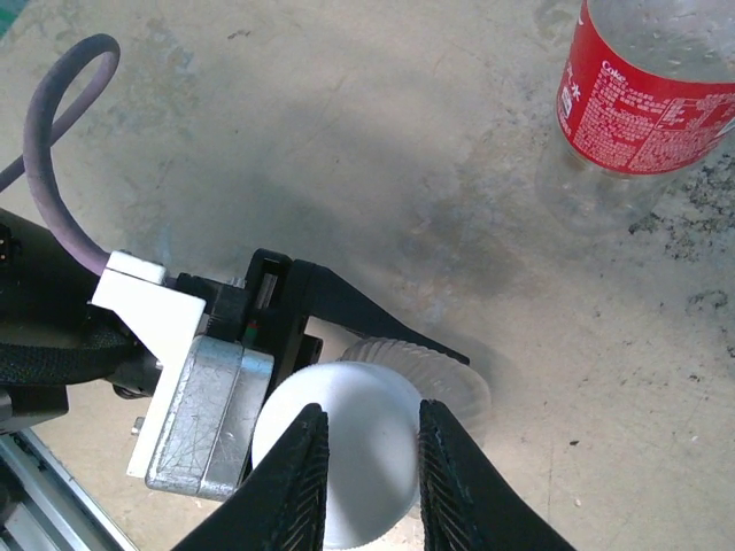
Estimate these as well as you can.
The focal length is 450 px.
Let me check the distance from the point at <147, 113> to the green-labelled bottle at <431, 373>. [cm] 37
What's the depth to the green-labelled bottle at <431, 373> (cm)? 17
How far from the camera would you say the point at <147, 113> is (cm)? 40
Find the real distance, not the image one, between the point at <111, 437> and the red-labelled bottle at <643, 92>. [cm] 39
What's the distance from my viewpoint to the red-labelled bottle at <643, 92> (cm)? 14
Please determine whether the point at <21, 418> is closer to the camera than the point at <111, 437>. Answer yes or no. Yes.
